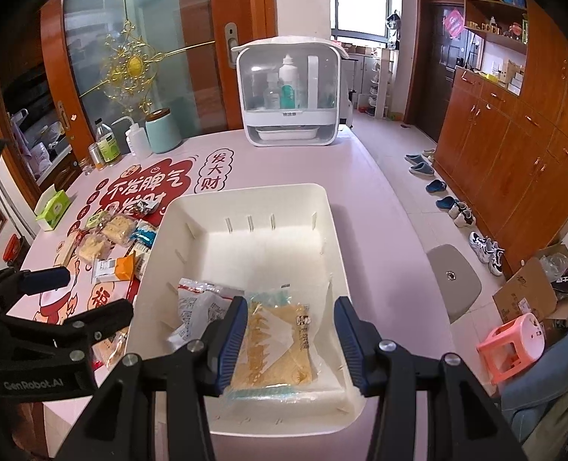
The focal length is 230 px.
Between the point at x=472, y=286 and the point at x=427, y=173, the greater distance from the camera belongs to the point at x=427, y=173.
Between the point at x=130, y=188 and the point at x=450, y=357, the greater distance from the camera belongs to the point at x=130, y=188.
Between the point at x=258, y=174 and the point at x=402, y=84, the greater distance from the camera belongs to the point at x=402, y=84.
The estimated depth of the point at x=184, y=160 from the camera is 59.5 cm.
